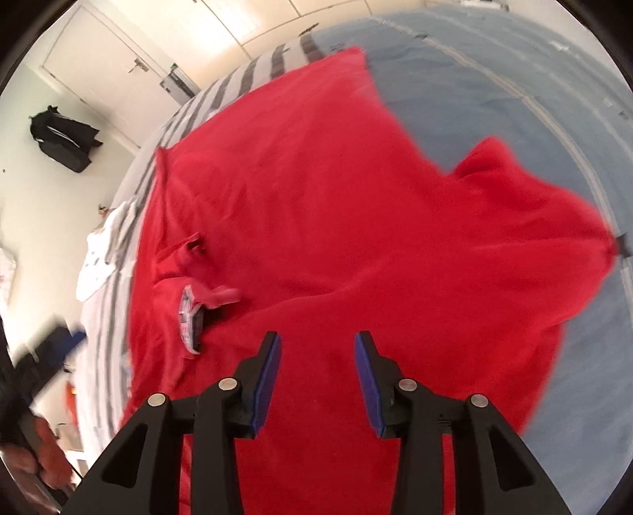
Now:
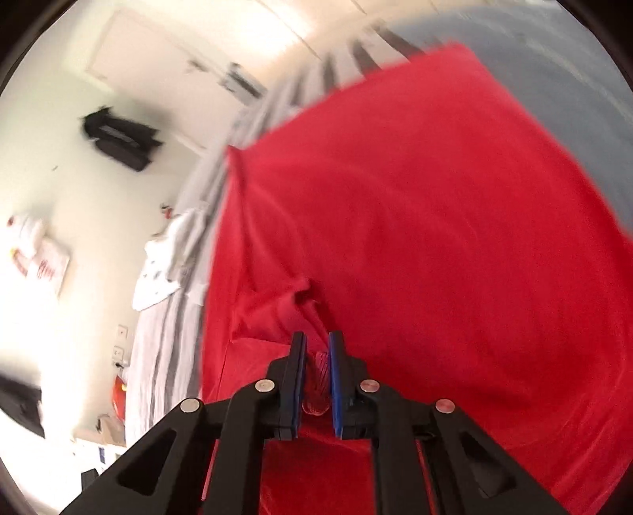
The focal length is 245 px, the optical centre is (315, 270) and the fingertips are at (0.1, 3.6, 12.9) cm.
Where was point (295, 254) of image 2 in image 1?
[194, 222]
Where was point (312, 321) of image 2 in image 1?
[198, 261]
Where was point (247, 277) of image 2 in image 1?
[160, 243]
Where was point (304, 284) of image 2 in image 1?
[194, 237]
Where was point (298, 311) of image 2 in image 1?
[190, 255]
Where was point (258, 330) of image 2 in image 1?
[167, 273]
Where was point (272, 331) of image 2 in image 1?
[176, 271]
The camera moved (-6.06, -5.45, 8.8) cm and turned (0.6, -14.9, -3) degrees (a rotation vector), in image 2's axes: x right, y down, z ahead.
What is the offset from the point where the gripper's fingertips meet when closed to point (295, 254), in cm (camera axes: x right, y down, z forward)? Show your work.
In image 1: (194, 222)
Lens distortion: too large to triangulate
Depth: about 24.9 cm
Right of the camera = (x - centre x) * depth / focal length = (295 - 315) * 24.9 / 245 = -2.0 cm
Down from the camera = (y - centre y) * depth / focal length = (254 - 270) * 24.9 / 245 = -1.6 cm
Offset = (right, down, depth) - fingertips = (-2.0, -1.6, 24.9) - (0.1, 3.6, 12.9) = (-2.1, -5.2, 12.0) cm
Between the fingers? no
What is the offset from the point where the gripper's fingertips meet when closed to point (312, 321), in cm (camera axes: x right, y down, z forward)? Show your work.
In image 1: (198, 261)
Lens distortion: small
Without the rotation = (198, 261) rotated by (-0.6, 14.9, 3) degrees = (270, 260)
Parallax in y = 260 - 321 = -61 px
Pixels from centre = 260 - 270 = -10 px
Depth = (focal length * move down - pixels from centre * move ahead) / parallax = (245 * (-5.45) - (-10) * 8.8) / (-61) = (-1335.25 - (-88)) / (-61) = -1247.25 / (-61) = 20.4 cm
Right of the camera = (x - centre x) * depth / focal length = (312 - 315) * 20.4 / 245 = -0.2 cm
Down from the camera = (y - centre y) * depth / focal length = (321 - 270) * 20.4 / 245 = 4.2 cm
Offset = (right, down, depth) - fingertips = (-0.2, 4.2, 20.4) - (0.1, 3.6, 12.9) = (-0.3, 0.6, 7.5) cm
Between the fingers? no
